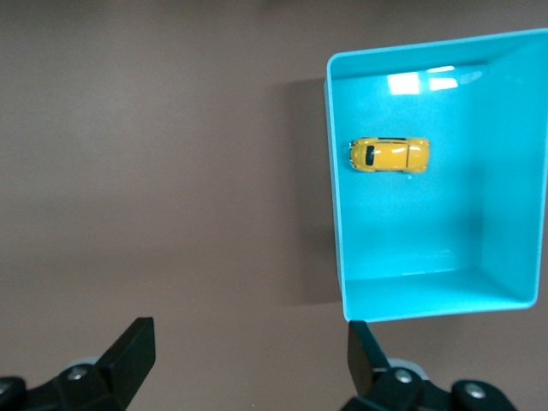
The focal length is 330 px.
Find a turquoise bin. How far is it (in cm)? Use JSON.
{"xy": [443, 240], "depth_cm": 49.8}
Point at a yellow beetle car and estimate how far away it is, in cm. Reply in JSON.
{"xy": [372, 153], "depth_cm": 43.7}
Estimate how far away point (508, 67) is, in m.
0.38
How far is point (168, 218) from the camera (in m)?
0.50
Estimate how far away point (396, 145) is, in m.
0.44
